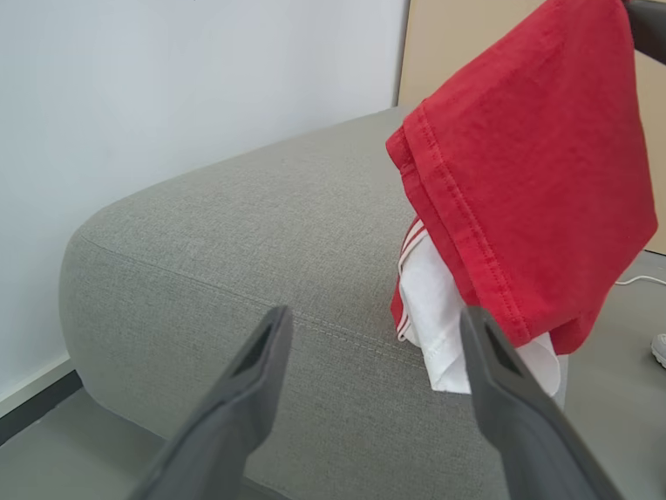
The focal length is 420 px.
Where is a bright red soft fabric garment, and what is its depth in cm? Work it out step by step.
Position in the image: (516, 148)
Edges: (479, 56), (637, 252)
Span in the image = sqrt((637 - 479)**2 + (252 - 56)**2) = 252 px
True span ~ 14.0 cm
Distance = focal length * true span / span in the image = 420 * 14.0 / 252 = 23.3 cm
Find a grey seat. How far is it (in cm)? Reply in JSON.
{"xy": [272, 229], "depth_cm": 44.5}
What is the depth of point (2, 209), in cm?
48.2
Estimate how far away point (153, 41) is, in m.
0.597
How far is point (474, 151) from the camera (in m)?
0.237
